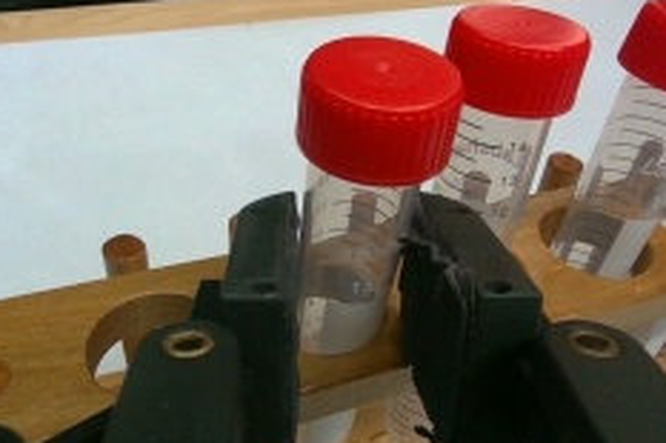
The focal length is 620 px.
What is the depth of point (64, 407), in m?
0.095
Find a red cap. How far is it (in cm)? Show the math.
Location: (381, 95)
Edges: (298, 111), (458, 111)
Size in the image = 458 - 298 = 160 px
Real size ≈ 1.7 cm
Distance from the camera = focal length × real size / size in the image = 620 × 1.7 / 160 = 6.6 cm
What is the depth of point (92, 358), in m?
0.107
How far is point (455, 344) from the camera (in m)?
0.076
